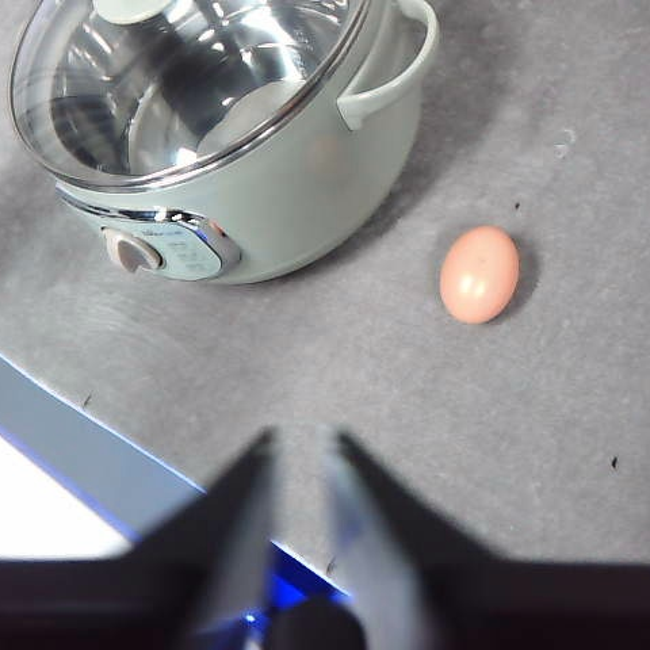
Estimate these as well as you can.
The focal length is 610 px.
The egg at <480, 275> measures 4.5 centimeters across.
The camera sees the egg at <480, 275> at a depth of 34.6 centimeters.
